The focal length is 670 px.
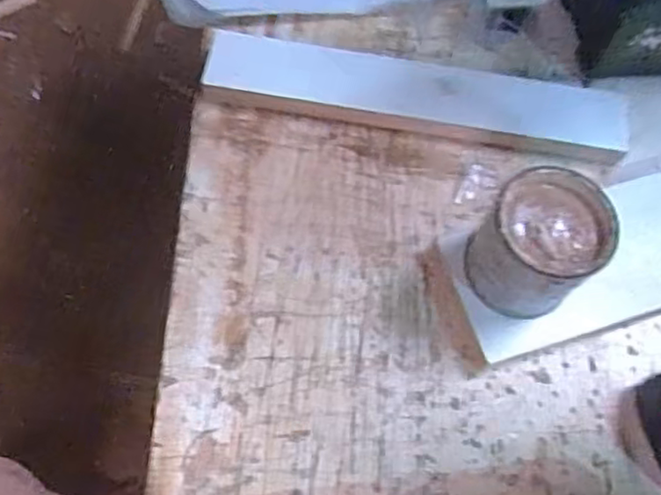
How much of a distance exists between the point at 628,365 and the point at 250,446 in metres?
0.234

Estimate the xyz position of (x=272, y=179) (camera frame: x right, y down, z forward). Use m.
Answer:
(-0.038, -0.046, 0.449)

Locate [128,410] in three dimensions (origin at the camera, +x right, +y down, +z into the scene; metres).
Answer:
(-0.363, 0.293, 1.209)

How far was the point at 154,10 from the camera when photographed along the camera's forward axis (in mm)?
1561

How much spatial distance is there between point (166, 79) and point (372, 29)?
112.4 centimetres

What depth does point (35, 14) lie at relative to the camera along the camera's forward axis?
1.480 meters

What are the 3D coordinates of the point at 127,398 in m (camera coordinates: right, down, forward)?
(-0.362, 0.271, 1.199)

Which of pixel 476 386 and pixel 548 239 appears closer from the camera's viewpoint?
pixel 548 239

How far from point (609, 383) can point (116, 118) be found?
1.303 m

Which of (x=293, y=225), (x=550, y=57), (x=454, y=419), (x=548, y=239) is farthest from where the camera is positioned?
(x=550, y=57)

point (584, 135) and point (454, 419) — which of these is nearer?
point (454, 419)

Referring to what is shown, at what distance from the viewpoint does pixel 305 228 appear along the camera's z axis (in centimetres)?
43.7

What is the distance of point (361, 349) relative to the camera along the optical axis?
41.0 centimetres

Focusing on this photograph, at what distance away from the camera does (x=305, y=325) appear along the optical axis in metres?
0.413

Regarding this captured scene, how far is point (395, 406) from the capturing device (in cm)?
39.7

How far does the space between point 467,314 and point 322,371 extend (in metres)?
0.094

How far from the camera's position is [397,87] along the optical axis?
47.4cm

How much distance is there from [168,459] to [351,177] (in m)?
0.210

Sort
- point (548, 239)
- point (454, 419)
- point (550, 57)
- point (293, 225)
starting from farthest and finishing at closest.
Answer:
point (550, 57) → point (293, 225) → point (454, 419) → point (548, 239)

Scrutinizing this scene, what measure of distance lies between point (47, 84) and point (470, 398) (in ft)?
4.499

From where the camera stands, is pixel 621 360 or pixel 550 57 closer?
pixel 621 360

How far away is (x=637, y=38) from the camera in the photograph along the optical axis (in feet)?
1.498

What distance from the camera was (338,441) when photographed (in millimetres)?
387
